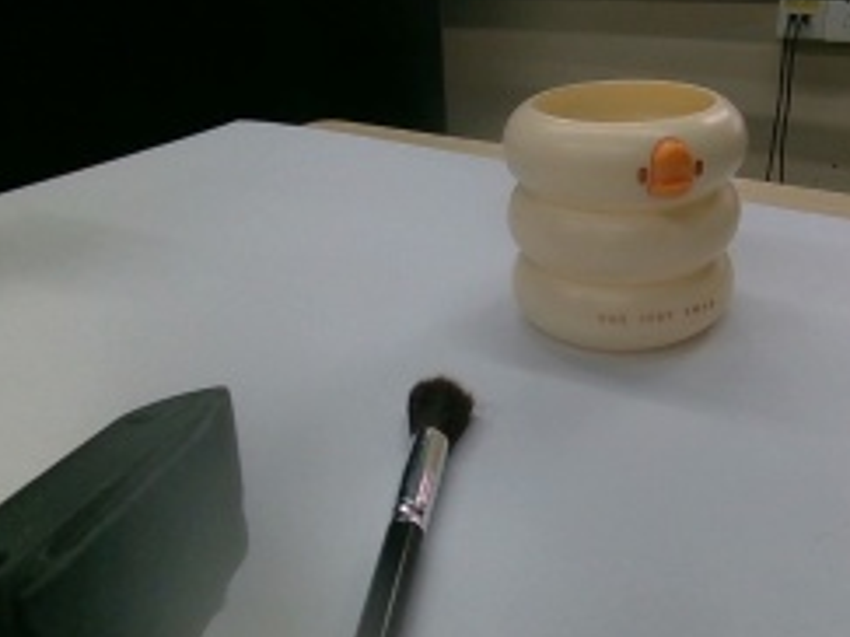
- Which sits in front relative to the camera, the cream ringed cup at (624, 222) or the makeup brush at (400, 558)?
- the makeup brush
- Any idea how wide the cream ringed cup at (624, 222) is? I need it in cm.
- around 10 cm
